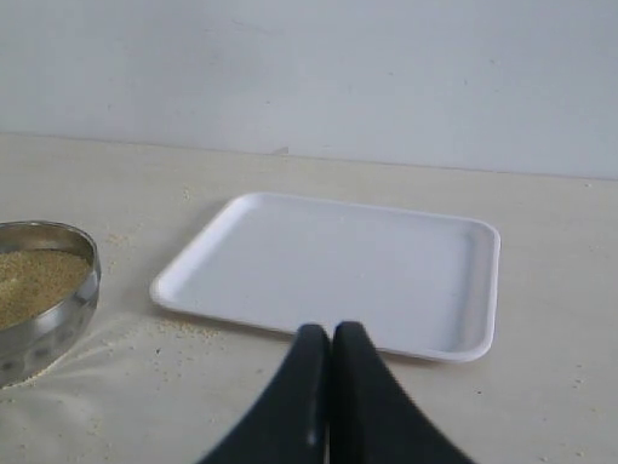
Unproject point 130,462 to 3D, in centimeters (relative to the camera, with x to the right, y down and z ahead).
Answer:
(-10.2, 13.1, 35.5)

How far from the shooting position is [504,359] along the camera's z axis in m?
0.41

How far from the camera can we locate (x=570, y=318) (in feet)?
1.47

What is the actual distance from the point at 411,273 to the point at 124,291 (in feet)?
0.78

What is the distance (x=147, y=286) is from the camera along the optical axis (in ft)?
1.65

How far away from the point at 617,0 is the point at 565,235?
22.5 centimetres

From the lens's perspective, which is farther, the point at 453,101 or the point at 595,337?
the point at 453,101

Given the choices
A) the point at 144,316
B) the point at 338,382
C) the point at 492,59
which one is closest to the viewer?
the point at 338,382

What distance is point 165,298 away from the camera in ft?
1.57

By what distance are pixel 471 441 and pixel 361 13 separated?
1.431ft

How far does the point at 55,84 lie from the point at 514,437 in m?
0.67

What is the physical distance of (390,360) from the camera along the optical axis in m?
0.42

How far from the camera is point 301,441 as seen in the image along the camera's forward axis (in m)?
0.08

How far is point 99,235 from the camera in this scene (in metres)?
0.58

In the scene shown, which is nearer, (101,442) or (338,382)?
(338,382)

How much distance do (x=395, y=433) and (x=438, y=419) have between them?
314 mm

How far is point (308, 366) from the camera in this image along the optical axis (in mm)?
97

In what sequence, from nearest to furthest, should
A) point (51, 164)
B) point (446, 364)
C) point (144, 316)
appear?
point (446, 364)
point (144, 316)
point (51, 164)

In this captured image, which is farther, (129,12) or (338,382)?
(129,12)

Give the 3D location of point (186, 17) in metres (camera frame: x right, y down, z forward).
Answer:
(-0.137, -0.240, 0.668)

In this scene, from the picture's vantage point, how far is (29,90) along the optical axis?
30.71 inches

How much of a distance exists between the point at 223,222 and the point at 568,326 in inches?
12.49

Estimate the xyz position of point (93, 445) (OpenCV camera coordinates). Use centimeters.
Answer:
(-12.6, 12.5, 36.6)
